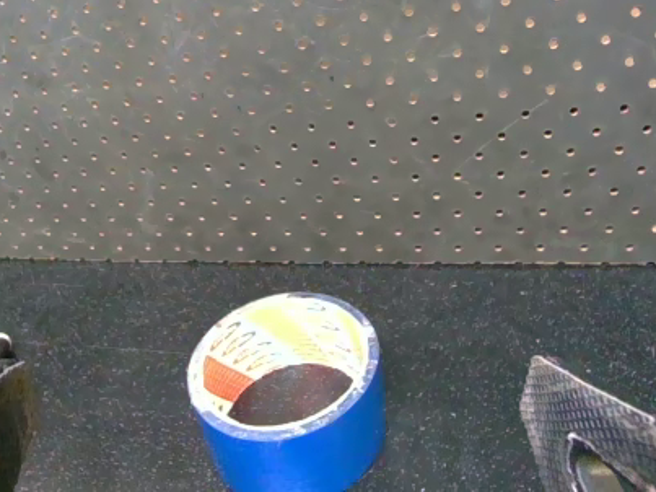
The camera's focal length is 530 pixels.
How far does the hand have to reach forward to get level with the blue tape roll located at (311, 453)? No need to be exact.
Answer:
About 7 cm
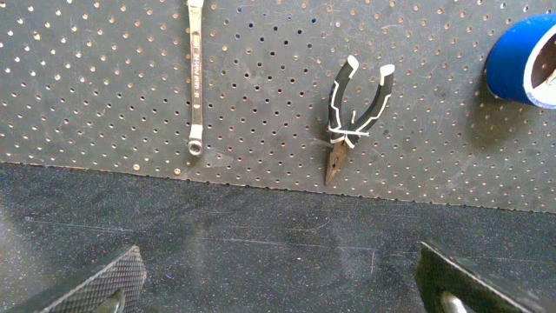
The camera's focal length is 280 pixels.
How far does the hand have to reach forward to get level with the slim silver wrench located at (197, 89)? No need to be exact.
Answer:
About 24 cm
